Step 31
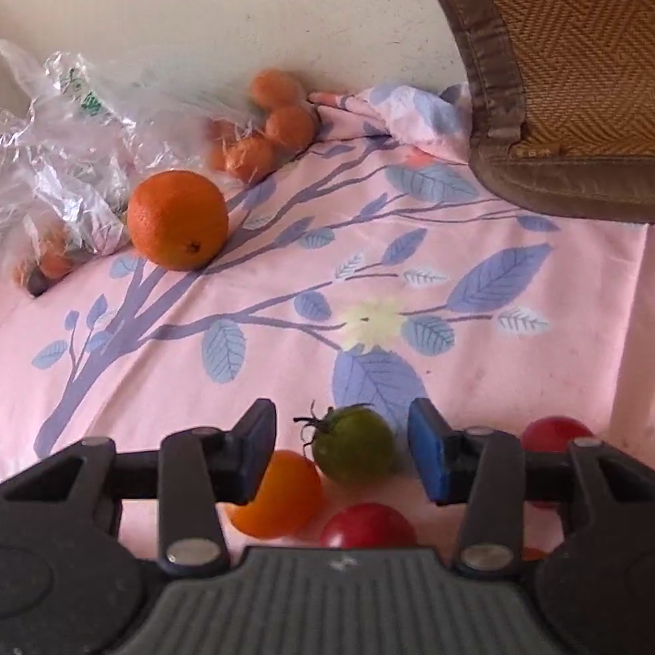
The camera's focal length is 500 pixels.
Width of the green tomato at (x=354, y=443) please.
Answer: 2.9 cm.
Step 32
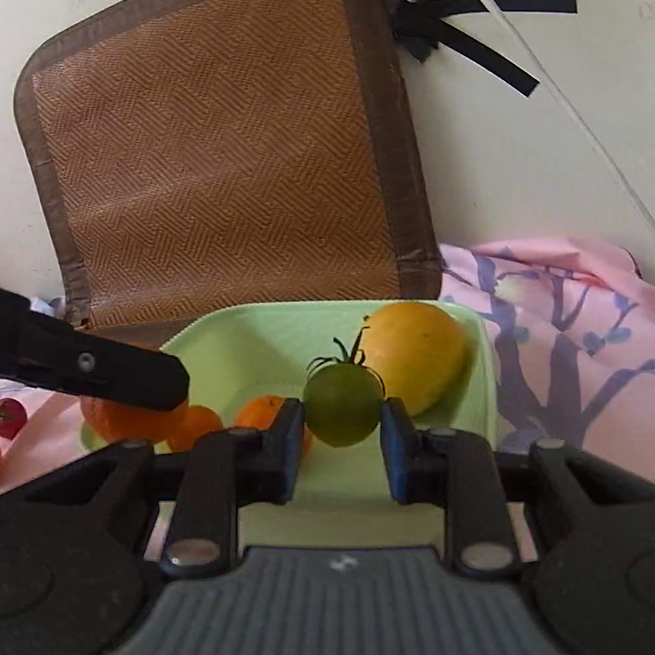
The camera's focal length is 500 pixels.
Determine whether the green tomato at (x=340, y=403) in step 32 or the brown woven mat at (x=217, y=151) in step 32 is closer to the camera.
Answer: The green tomato.
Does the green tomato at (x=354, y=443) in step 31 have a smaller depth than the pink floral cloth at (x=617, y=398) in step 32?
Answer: Yes.
